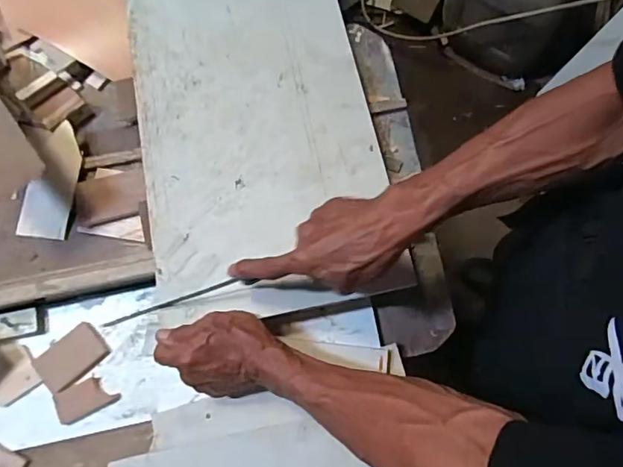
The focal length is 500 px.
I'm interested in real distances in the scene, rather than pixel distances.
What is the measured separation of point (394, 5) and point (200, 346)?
123.9 cm

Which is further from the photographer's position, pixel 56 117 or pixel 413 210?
pixel 56 117

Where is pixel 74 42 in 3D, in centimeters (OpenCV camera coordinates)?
(-28.2, -23.1, 63.1)

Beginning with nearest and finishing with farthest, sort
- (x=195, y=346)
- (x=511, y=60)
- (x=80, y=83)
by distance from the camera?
(x=195, y=346) < (x=80, y=83) < (x=511, y=60)

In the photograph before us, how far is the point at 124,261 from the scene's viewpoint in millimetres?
573

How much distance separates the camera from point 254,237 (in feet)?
1.767

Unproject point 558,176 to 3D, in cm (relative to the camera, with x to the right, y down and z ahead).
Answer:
(19.1, -4.4, 36.3)

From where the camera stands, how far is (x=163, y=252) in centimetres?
54.4

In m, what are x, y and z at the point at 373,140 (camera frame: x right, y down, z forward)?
(0.071, -0.106, 0.558)

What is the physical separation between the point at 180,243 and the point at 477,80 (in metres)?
1.081

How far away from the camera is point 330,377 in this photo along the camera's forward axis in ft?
1.396

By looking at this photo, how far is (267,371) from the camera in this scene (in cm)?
46.1

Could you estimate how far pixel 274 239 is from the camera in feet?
1.753

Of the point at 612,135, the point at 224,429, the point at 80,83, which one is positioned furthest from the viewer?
the point at 80,83

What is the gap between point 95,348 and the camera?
56.8 centimetres

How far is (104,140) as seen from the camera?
0.619 meters

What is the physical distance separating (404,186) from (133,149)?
0.347 metres

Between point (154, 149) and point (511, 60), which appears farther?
point (511, 60)

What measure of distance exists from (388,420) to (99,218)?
389 mm

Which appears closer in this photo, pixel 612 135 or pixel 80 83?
pixel 612 135

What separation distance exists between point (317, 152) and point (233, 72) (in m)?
0.143

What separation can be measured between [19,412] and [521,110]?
572 millimetres

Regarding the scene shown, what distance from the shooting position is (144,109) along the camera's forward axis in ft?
1.955
